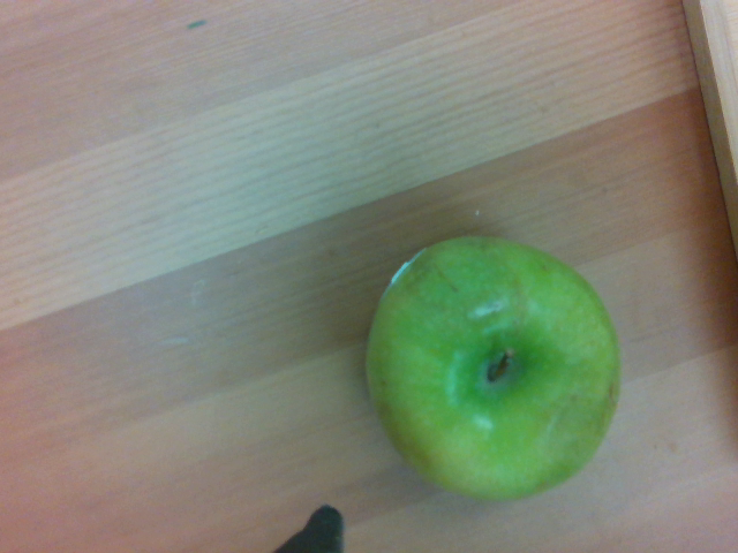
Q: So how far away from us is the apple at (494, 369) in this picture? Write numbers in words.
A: one hundred sixty-six millimetres
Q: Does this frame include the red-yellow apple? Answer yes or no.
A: no
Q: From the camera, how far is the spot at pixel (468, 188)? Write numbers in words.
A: two hundred six millimetres
